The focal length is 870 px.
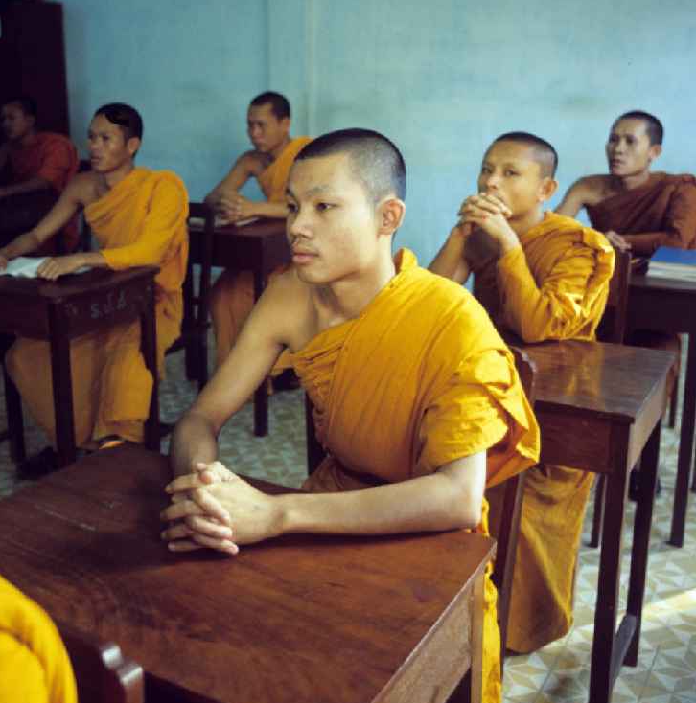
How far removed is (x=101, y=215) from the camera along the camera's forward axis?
143 inches

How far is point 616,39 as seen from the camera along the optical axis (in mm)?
4875

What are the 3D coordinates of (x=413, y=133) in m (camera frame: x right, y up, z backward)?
(0.42, 1.38, -5.46)

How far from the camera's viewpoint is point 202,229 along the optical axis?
13.2ft

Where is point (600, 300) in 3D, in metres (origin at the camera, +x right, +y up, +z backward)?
(0.72, 0.15, -2.44)

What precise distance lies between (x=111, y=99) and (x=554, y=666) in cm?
544

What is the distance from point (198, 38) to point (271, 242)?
2.73 metres

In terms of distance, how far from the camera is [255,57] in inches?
227

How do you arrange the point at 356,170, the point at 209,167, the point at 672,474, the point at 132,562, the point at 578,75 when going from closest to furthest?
the point at 132,562 → the point at 356,170 → the point at 672,474 → the point at 578,75 → the point at 209,167

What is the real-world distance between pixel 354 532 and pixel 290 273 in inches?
26.0

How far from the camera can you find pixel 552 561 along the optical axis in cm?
229

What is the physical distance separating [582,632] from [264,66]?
4.47 meters

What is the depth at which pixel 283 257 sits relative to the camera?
4.00 m

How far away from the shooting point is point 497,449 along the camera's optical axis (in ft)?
5.13

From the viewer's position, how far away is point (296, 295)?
172cm

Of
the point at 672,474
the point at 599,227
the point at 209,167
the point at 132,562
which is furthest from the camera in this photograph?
the point at 209,167

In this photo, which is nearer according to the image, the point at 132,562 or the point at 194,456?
the point at 132,562

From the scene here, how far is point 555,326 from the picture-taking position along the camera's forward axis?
7.66 ft

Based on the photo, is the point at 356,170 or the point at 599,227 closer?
the point at 356,170

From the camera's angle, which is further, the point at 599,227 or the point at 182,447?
the point at 599,227

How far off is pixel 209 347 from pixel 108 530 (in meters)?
3.97

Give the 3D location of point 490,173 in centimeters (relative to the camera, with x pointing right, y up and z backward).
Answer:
(43, 54, -261)

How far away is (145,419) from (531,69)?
3.18 metres
